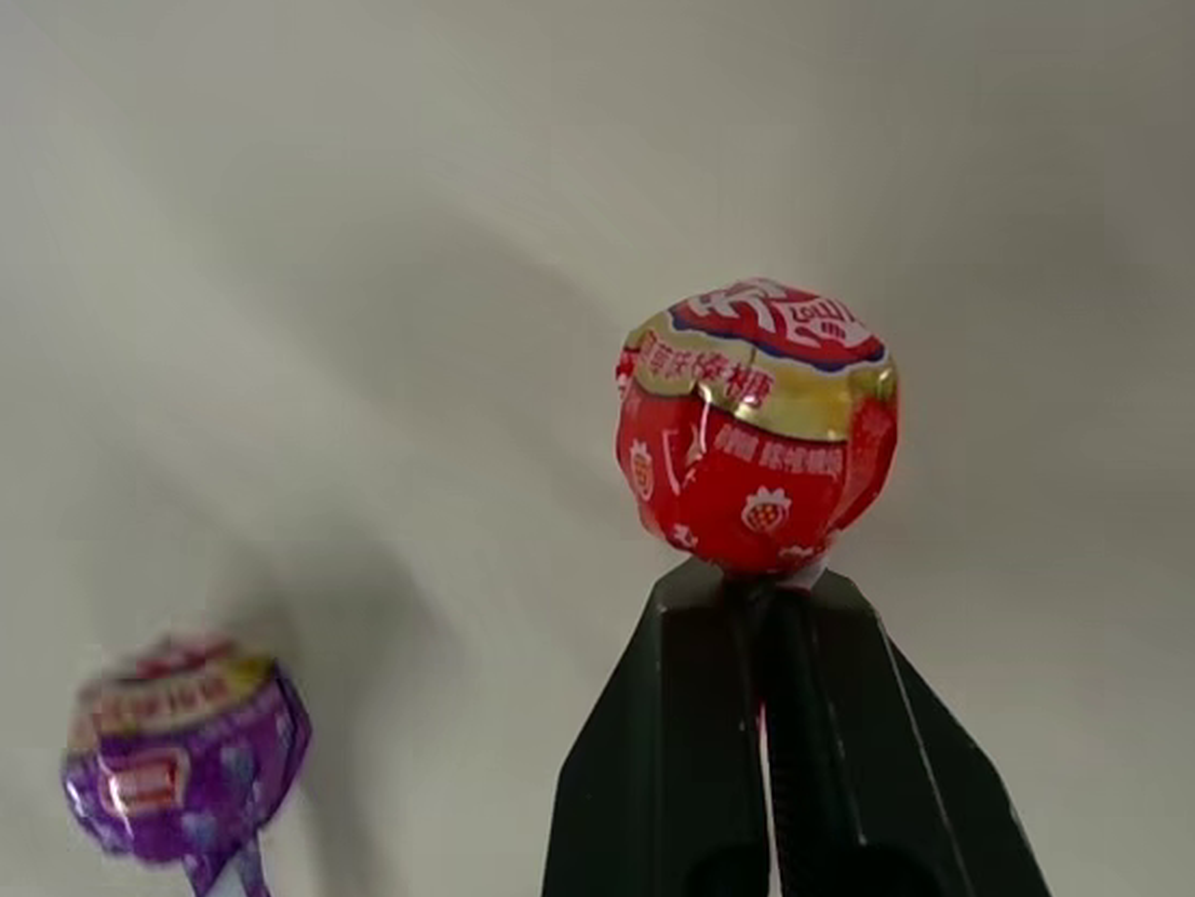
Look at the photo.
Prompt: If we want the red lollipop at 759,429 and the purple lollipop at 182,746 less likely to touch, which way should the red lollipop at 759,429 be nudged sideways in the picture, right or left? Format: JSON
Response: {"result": "right"}

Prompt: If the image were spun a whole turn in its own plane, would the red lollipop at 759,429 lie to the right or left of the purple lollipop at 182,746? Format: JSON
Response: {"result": "right"}

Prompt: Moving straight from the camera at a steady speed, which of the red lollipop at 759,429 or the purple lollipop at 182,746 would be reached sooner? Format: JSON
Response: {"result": "the red lollipop"}

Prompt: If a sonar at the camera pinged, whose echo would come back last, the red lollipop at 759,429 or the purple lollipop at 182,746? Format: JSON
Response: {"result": "the purple lollipop"}

